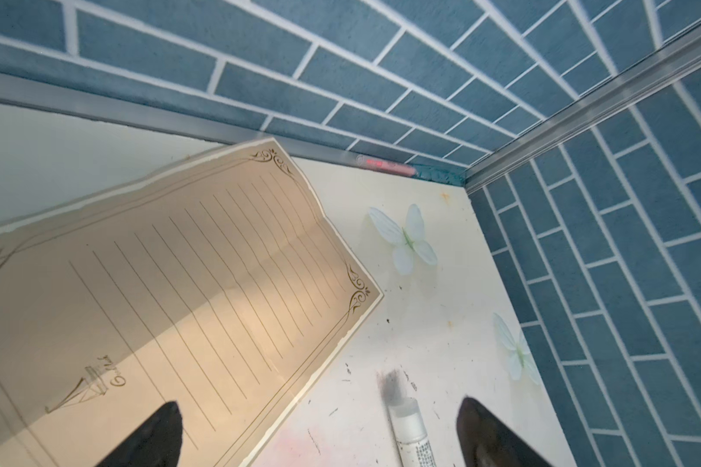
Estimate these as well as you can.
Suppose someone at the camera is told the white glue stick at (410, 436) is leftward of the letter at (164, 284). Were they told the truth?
No
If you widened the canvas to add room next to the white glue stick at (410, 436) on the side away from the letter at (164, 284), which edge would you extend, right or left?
Right
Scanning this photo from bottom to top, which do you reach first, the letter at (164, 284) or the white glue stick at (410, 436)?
The white glue stick
